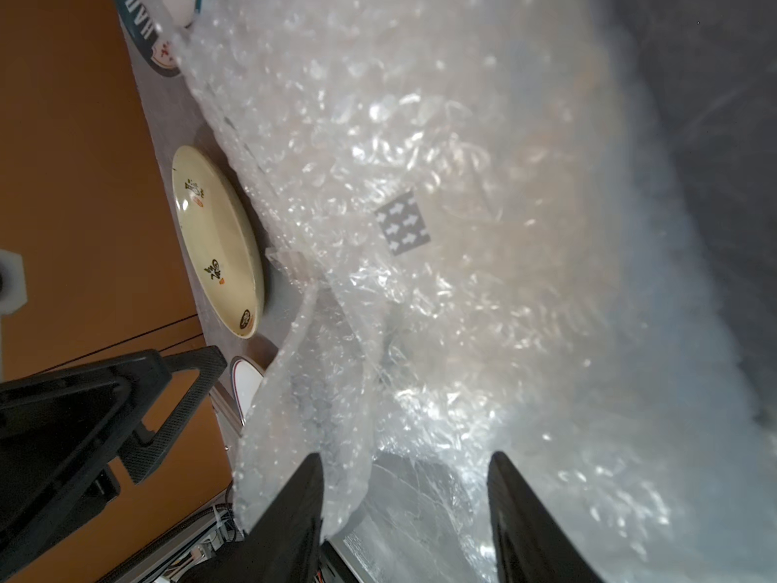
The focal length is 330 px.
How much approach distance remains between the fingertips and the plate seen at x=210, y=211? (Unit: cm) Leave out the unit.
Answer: 23.6
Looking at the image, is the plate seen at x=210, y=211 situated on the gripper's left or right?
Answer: left
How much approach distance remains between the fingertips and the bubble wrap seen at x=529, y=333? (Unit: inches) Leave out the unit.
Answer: 1.4
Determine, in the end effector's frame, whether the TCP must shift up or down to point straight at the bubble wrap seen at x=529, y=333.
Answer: up
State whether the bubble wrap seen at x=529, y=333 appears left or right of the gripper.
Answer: right
